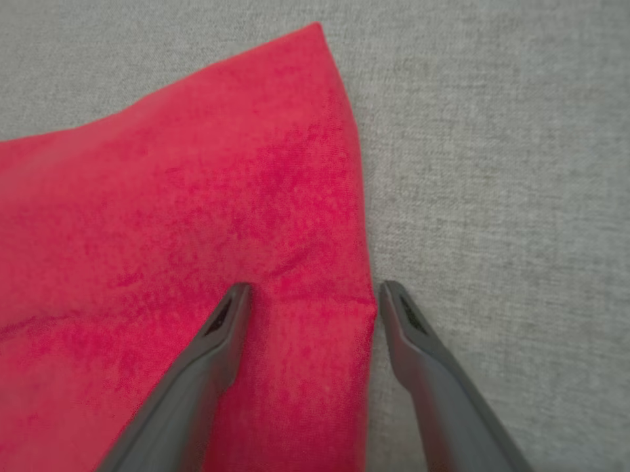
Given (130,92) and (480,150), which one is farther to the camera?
(130,92)

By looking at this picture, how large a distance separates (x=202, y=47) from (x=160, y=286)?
0.105m

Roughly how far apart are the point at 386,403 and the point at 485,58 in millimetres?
108

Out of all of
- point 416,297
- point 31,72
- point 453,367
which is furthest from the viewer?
point 31,72

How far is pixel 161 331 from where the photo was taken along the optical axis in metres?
0.103

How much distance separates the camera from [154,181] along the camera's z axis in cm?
10.2

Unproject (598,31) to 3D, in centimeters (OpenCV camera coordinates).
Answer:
(8.7, -6.3, 9.6)

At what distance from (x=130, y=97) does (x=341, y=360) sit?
0.141 metres

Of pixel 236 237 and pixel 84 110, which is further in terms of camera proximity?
pixel 84 110

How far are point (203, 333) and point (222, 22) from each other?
0.133m

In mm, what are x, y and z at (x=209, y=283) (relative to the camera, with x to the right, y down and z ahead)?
(-33, 15, 101)

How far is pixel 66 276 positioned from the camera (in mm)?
106

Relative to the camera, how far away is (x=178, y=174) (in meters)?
0.101

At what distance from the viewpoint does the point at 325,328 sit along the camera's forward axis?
90mm

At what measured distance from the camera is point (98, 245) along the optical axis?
104 millimetres

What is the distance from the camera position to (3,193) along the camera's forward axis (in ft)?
0.364

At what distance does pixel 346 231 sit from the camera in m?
0.093

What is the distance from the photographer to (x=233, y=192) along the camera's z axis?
0.316 ft

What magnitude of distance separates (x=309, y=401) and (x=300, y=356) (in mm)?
11

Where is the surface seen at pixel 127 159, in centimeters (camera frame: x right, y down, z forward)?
(-6.3, -2.6, 10.7)

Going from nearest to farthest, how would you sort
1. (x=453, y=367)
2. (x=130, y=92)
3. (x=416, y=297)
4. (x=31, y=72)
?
(x=453, y=367)
(x=416, y=297)
(x=130, y=92)
(x=31, y=72)

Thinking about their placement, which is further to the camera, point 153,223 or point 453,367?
point 153,223

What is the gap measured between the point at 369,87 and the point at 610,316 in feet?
0.305
